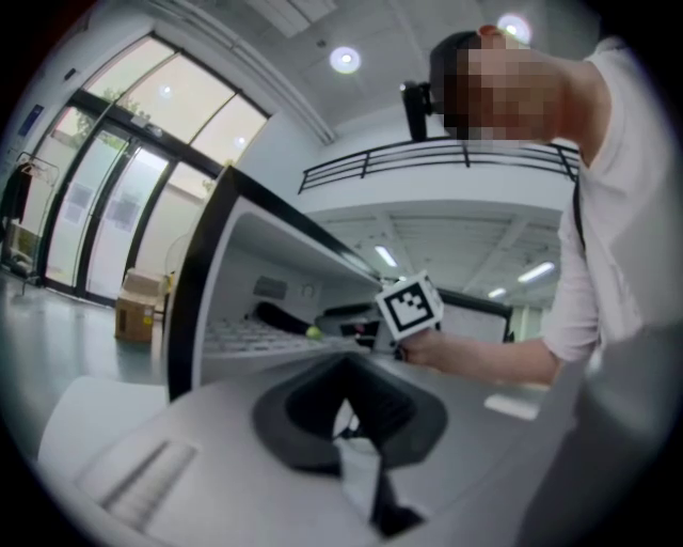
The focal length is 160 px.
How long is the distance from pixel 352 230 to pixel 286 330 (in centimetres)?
323.1

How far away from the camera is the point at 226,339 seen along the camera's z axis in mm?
190

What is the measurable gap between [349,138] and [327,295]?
13.270 ft

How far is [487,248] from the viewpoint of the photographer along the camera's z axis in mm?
2367

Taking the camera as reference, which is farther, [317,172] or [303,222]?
[317,172]

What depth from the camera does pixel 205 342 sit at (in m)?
0.156

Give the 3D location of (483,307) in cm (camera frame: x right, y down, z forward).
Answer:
(40.4, 9.7, 36.9)

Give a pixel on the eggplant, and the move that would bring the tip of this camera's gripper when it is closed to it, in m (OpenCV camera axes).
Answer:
[280,317], offset (-0.138, 0.039, 0.204)

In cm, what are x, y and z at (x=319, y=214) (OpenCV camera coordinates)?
(-38.9, -98.7, 257.8)

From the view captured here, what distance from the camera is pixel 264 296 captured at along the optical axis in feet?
1.184

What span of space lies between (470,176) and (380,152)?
1.596 m

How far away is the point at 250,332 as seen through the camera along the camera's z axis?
24.9 cm

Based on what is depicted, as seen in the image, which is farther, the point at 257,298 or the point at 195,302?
the point at 257,298

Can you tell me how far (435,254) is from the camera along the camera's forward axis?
3282 mm

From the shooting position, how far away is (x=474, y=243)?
7.828 feet

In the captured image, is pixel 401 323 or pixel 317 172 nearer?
pixel 401 323

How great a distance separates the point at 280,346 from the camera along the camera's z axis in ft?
0.752

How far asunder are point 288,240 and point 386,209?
204.8cm
